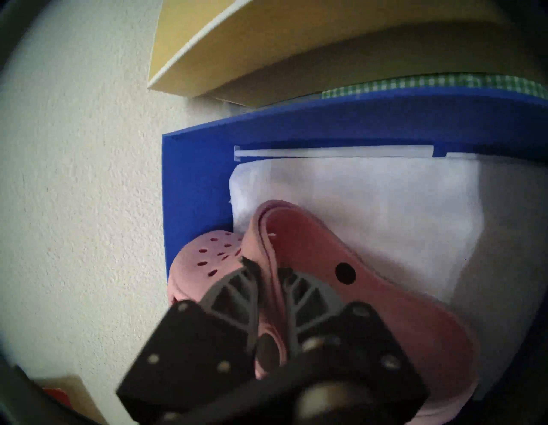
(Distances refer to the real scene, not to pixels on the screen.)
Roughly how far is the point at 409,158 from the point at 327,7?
9.1 centimetres

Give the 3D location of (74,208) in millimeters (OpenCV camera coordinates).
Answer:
(-194, -3, 173)

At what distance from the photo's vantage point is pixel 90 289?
0.193 metres

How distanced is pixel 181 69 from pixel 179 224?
5.22 inches

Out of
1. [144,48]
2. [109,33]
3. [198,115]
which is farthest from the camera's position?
[198,115]

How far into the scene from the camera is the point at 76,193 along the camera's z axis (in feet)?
0.567

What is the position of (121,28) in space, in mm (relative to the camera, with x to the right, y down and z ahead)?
(-156, -189, 160)

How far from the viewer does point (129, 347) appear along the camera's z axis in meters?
0.232

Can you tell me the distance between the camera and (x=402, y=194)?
0.390 ft

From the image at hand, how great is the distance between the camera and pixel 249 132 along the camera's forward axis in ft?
0.487

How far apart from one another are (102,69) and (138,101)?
0.049m

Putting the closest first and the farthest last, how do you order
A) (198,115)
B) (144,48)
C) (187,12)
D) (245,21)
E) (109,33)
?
(245,21), (187,12), (109,33), (144,48), (198,115)

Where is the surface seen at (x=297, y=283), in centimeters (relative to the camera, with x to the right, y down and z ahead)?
(1.2, 3.5, 10.0)

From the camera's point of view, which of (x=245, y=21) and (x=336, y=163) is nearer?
(x=245, y=21)

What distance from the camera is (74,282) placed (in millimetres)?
180

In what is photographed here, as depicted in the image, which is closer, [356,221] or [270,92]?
[356,221]

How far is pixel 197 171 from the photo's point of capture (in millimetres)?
200

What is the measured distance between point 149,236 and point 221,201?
0.099 metres

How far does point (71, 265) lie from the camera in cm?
17.7

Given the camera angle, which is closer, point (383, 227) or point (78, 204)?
point (383, 227)

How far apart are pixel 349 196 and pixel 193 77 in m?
0.140

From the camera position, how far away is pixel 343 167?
0.144m

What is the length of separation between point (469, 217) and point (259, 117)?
123 mm
